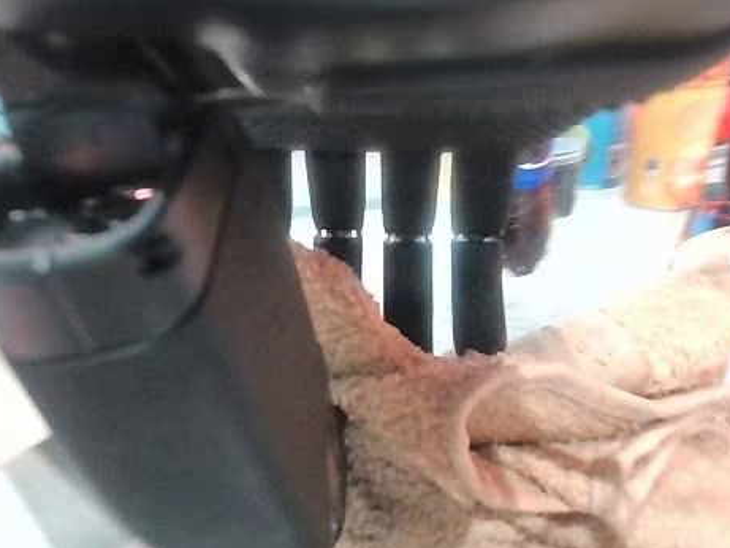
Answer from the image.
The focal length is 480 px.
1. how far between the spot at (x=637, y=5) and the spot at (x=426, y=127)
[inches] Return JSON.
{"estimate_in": 1.2}
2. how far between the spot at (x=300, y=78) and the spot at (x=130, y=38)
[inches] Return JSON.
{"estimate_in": 0.7}
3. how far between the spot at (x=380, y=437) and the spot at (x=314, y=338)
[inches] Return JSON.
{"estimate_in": 0.8}
